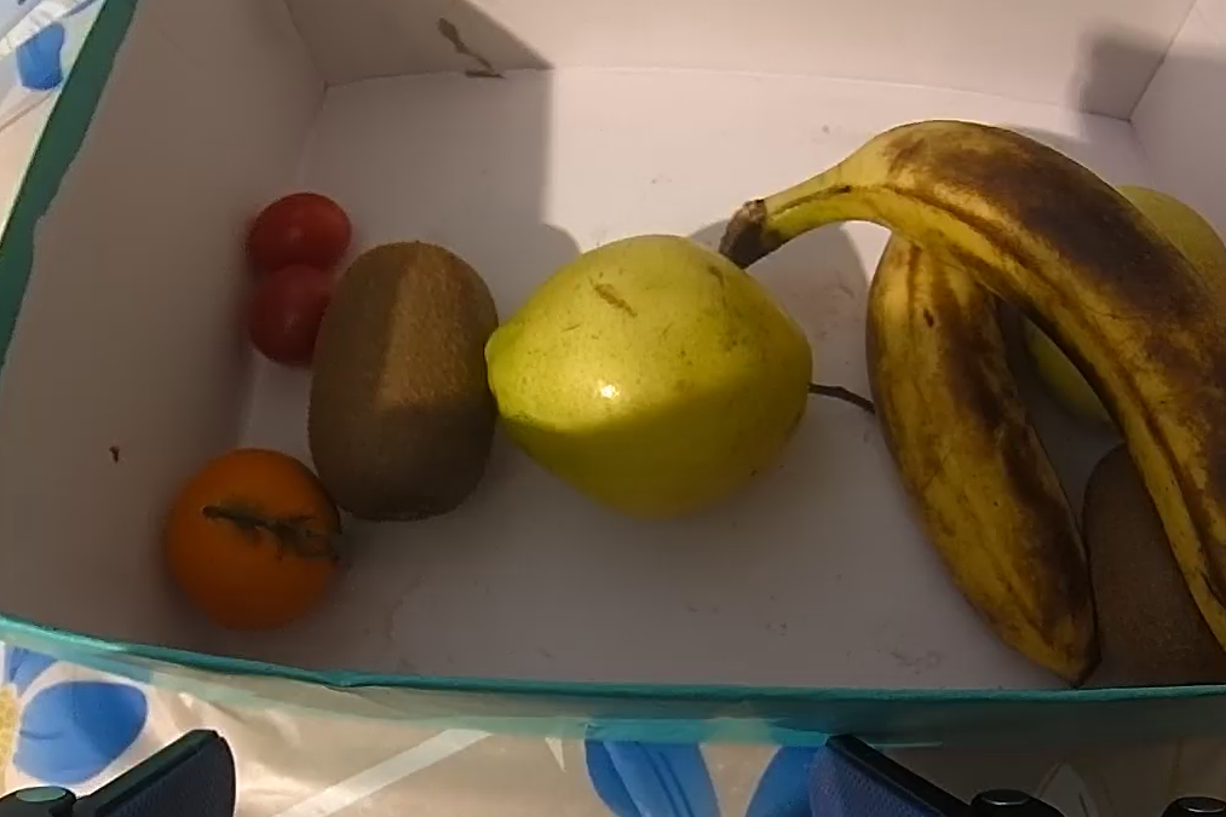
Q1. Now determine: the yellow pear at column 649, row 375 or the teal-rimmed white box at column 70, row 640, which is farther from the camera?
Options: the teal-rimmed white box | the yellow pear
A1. the yellow pear

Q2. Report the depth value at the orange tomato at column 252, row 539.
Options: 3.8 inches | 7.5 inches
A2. 7.5 inches

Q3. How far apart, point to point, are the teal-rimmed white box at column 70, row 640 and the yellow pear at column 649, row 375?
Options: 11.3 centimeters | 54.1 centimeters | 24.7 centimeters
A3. 11.3 centimeters

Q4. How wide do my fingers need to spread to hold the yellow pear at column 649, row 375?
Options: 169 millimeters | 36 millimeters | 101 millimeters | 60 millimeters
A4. 60 millimeters

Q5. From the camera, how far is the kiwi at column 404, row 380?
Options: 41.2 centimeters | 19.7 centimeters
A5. 19.7 centimeters

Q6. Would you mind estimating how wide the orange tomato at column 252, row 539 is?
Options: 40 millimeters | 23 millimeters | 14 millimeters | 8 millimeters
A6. 40 millimeters

